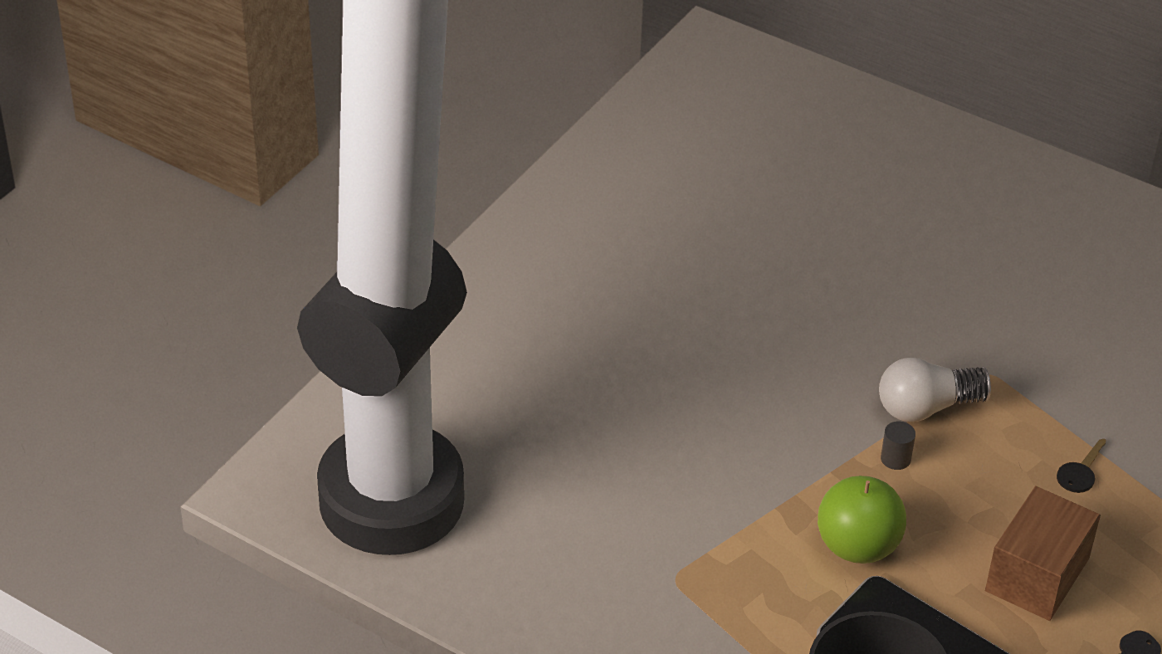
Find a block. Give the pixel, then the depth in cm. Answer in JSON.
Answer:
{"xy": [1042, 553], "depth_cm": 159.2}

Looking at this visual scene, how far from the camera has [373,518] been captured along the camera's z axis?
1617mm

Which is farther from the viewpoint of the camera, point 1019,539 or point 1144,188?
point 1144,188

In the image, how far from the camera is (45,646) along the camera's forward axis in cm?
127.4

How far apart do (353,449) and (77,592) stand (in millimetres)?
1104

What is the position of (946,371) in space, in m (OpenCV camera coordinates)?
(0.261, 0.032, 1.725)

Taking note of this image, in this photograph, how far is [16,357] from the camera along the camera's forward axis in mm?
2875

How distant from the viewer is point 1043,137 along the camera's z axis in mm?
2851

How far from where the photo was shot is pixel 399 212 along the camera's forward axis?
4.741 ft

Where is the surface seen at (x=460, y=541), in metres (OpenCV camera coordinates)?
(-0.082, 0.146, 1.650)

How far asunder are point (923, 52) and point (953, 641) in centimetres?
140.5

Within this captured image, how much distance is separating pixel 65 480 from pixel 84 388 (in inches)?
5.81

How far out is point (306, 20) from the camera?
2.992 metres

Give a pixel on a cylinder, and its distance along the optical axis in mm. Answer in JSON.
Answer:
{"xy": [897, 445], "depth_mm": 1689}

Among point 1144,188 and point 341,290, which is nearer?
point 341,290

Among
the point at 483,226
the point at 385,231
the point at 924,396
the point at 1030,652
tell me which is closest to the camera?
the point at 385,231

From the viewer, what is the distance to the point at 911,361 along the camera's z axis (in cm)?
172.1

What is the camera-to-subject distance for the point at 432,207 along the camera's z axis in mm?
1470

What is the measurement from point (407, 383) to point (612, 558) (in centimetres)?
20.0
